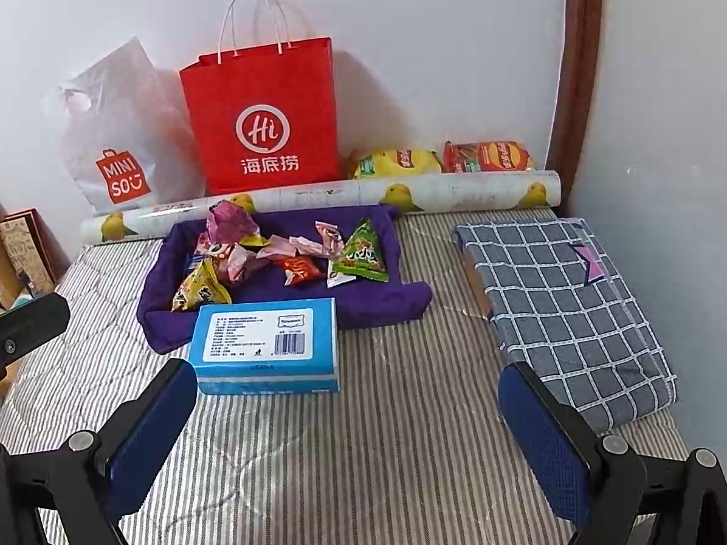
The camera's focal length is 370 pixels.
Find the distance between the red paper bag at [261, 106] and the camera. Give it in cm.
51.9
Ignore everything else; how wide is the blue box? Give it in cm.
9.8
Give the depth of the grey checked cushion relative to the camera. Give it in cm.
37.8
